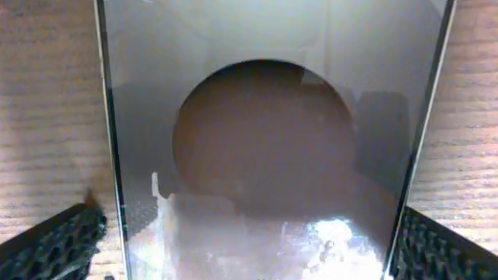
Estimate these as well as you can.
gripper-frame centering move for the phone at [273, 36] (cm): 1 right, 5 up
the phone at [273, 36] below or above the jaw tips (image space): above
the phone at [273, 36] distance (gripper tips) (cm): 6
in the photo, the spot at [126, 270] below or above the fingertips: below
